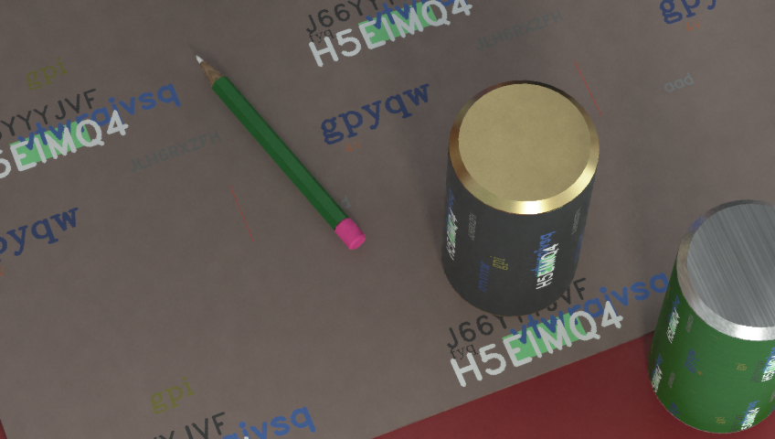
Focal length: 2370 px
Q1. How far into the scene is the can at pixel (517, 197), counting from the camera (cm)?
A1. 102.7cm

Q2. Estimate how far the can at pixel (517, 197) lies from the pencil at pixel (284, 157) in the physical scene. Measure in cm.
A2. 17.2cm

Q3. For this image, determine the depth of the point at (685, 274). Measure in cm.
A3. 101.3cm

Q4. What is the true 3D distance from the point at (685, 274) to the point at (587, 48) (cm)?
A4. 21.7cm

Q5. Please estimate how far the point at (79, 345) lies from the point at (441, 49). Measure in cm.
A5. 23.7cm

